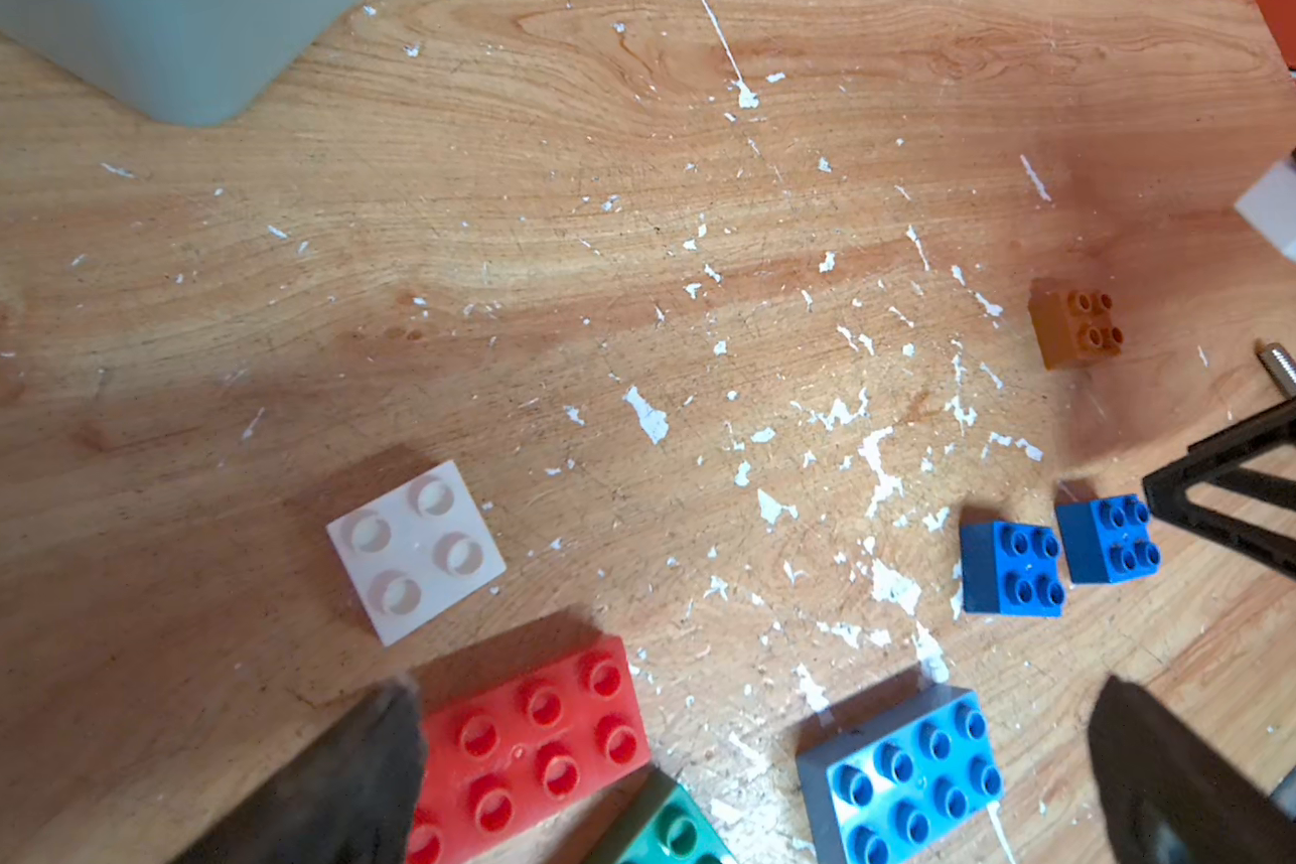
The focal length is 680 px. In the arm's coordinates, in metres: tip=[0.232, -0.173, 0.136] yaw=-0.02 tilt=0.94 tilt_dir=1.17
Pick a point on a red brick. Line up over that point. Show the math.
Red brick: at (527, 758)
Going straight down, the gripper lands at: (574, 669)
Error right in the picture ≈ -0.010 m
Error up in the picture ≈ -0.019 m
Picture right, in the arm's axes = (cos(yaw), sin(yaw)) = (cos(-0.02), sin(-0.02)) = (1.000, -0.020)
Picture up, in the arm's axes = (-sin(yaw), cos(yaw)) = (0.020, 1.000)
Move = error right × picture right + error up × picture up = -0.010 × (1.000, -0.020) + (-0.019) × (0.020, 1.000) = (-0.010, -0.019) m
New position = tip + move = (0.232, -0.173) + (-0.010, -0.019) = (0.222, -0.192) m
Distance to move = √((-0.010)² + (-0.019)²) = 0.021 m
Already lined up (within 0.02 m)? 0.021 ≥ 0.02, so no
